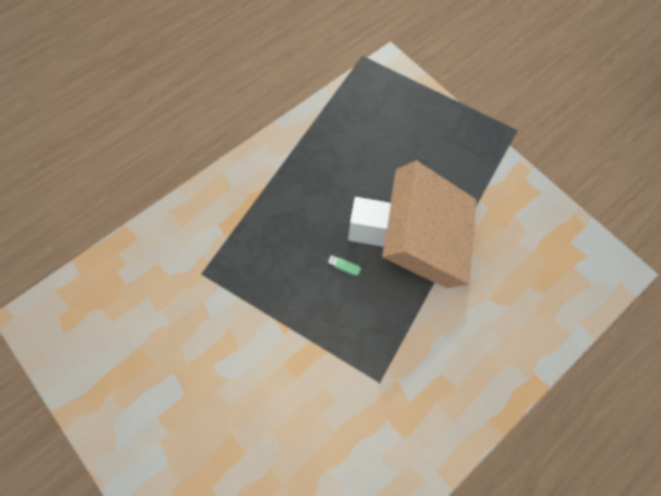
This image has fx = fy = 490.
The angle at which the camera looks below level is 68 degrees.
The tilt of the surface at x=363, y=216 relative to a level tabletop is 1 degree.
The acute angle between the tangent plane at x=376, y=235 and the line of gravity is 0 degrees.
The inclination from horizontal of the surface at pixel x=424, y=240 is 37 degrees.
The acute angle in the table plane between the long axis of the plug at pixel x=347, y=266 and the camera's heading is 69 degrees.
